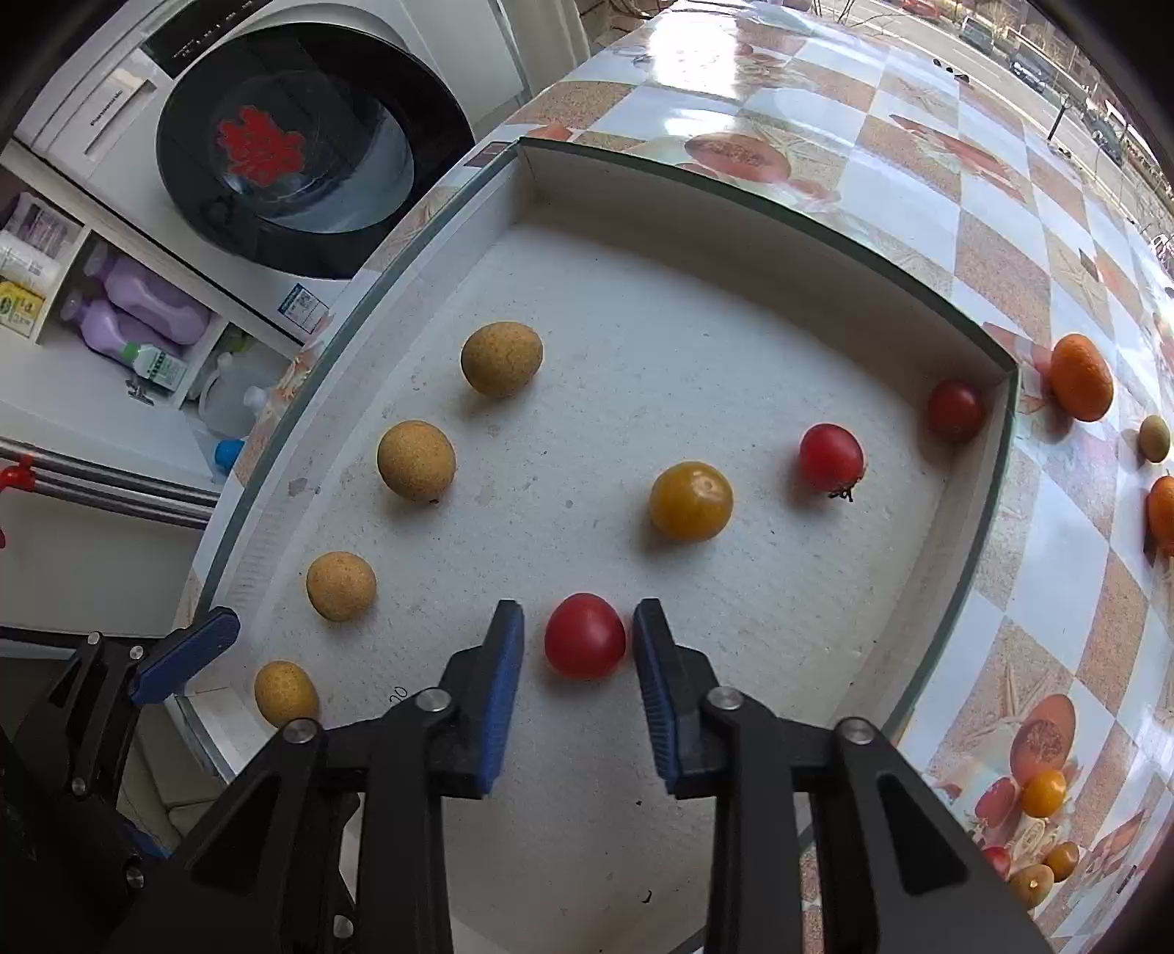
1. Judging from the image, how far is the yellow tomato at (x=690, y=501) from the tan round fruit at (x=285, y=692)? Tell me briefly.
Best guess: 15.2 centimetres.
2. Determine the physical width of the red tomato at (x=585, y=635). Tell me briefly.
Best guess: 2.2 centimetres.
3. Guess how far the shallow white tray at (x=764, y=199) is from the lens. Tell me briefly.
I'd estimate 11.5 centimetres.
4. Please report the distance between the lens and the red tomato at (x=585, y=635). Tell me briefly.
It's about 11.2 centimetres away.
